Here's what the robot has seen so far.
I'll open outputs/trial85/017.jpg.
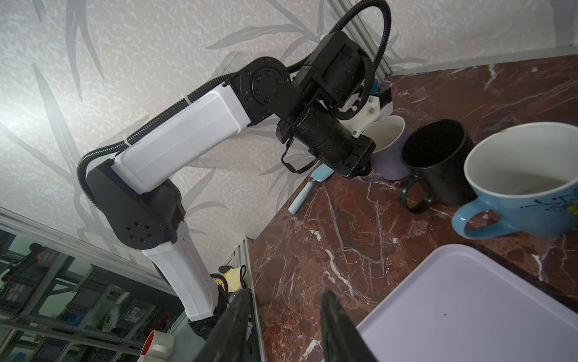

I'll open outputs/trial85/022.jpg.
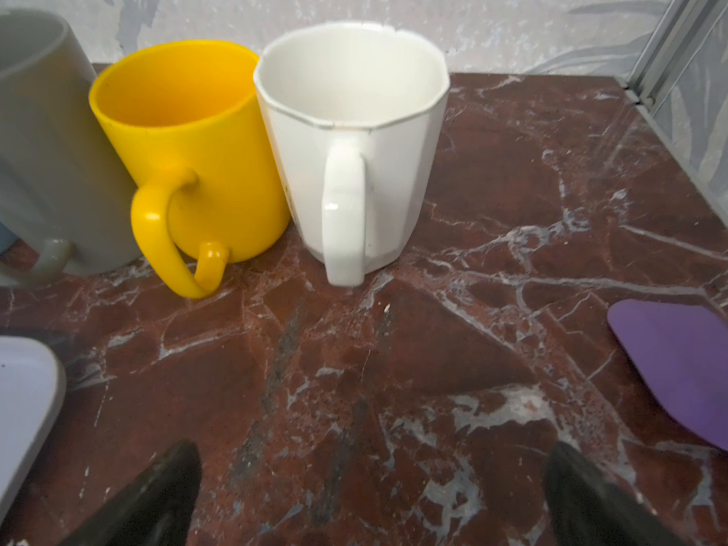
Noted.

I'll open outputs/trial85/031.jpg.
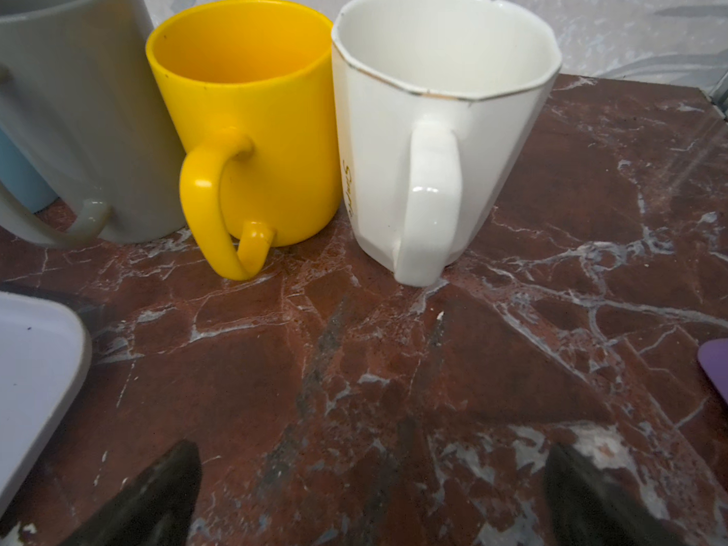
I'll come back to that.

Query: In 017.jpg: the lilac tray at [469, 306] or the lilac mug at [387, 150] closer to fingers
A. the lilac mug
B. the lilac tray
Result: B
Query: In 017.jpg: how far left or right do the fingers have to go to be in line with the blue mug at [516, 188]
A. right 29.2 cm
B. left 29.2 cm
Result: A
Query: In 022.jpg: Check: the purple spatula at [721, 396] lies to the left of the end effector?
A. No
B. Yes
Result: A
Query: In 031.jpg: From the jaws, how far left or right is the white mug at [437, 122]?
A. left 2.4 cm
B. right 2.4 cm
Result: B
